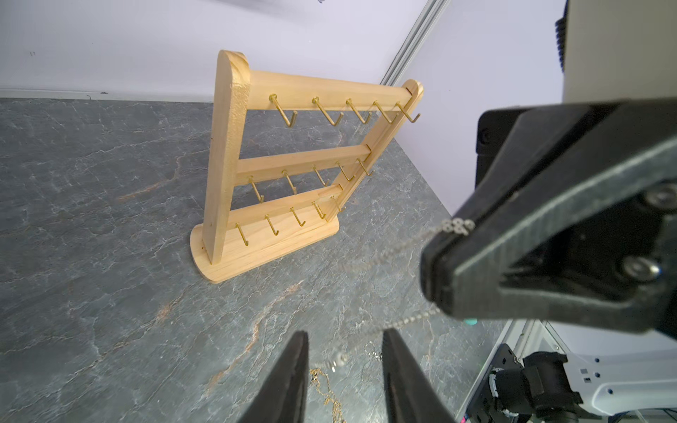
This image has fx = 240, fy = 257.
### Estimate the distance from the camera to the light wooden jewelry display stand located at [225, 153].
7.4 in

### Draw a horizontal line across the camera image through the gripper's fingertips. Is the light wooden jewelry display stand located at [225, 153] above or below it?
above

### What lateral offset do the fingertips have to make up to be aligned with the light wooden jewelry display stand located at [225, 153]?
3.6 in left

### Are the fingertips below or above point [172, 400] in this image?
above

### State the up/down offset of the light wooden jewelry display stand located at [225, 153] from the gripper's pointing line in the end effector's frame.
1.5 in up

